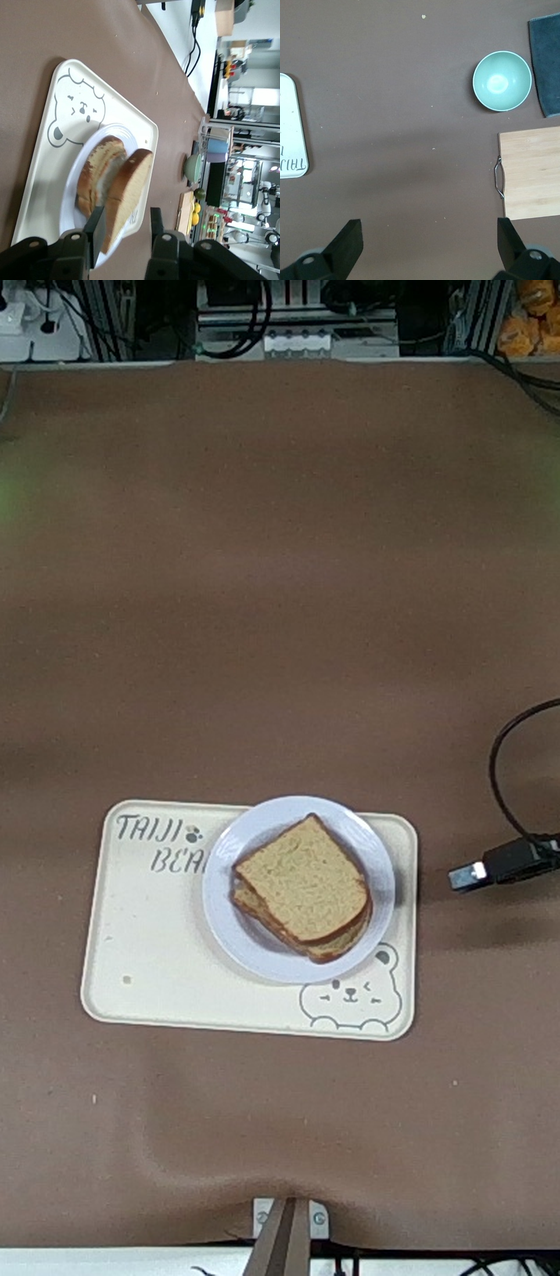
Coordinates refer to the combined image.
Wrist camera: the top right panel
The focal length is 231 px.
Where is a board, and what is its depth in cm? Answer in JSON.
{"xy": [551, 173], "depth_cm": 59.4}
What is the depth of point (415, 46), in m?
0.554
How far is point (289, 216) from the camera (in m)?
0.617
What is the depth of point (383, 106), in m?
0.575
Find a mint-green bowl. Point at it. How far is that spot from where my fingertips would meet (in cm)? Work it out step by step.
Where the fingertips would meet: at (430, 221), depth ≈ 16.4 cm
Mint-green bowl: at (503, 81), depth ≈ 55.8 cm
Ahead = object depth - fingertip depth = 55.8 - 16.4 = 39.4 cm
Right of the fingertips ≈ 15.1 cm
Down from the fingertips ≈ -19.8 cm
Total distance = √(ahead² + right² + down²) = √(39.4² + 15.1² + (-19.8)²) = 46.6 cm
